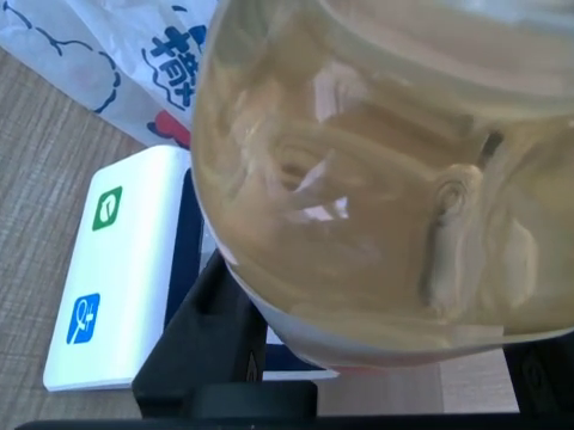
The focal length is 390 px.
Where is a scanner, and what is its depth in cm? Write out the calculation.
Location: (118, 287)
Opposite edges: (109, 388), (170, 146)
Size in pixels = √((170 - 109)² + (388 - 146)²) = 250 px
True size ≈ 9.1 cm
Depth = focal length · true size / size in pixels = 390 · 9.1 / 250 = 14.2 cm
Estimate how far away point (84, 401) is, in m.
0.152
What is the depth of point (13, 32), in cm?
16.3
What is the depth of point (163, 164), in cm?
15.4
